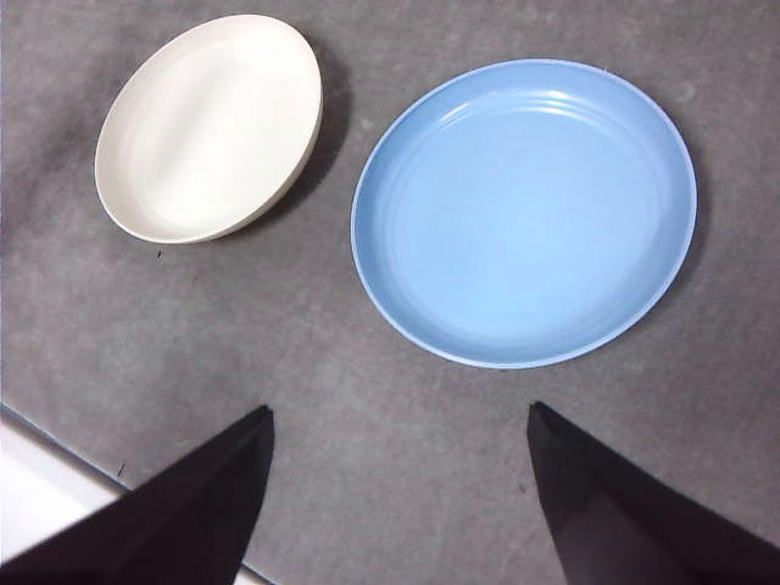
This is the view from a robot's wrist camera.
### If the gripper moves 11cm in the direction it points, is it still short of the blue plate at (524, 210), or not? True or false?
True.

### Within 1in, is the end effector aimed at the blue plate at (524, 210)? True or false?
False.

